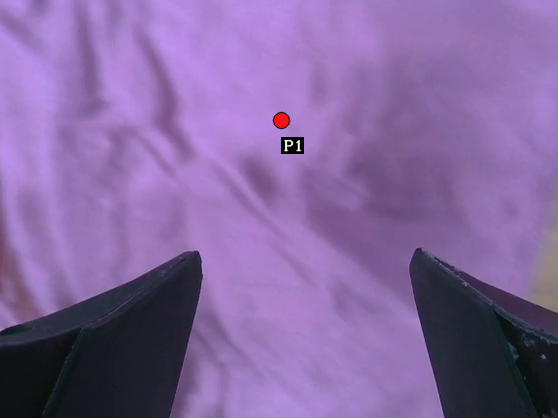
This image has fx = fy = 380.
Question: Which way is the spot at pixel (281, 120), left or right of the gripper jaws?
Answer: Left

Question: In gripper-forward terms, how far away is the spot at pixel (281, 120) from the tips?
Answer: 8.9 cm

